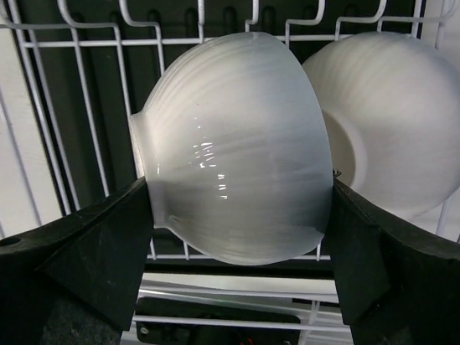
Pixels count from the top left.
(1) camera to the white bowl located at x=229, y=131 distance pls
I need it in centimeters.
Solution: Around 12.0 centimeters.
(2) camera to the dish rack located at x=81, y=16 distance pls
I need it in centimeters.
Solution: Around 25.3 centimeters.
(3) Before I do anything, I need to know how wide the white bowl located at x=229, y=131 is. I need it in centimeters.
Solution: Around 7.3 centimeters.
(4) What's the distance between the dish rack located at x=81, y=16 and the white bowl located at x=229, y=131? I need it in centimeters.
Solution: Around 20.5 centimeters.
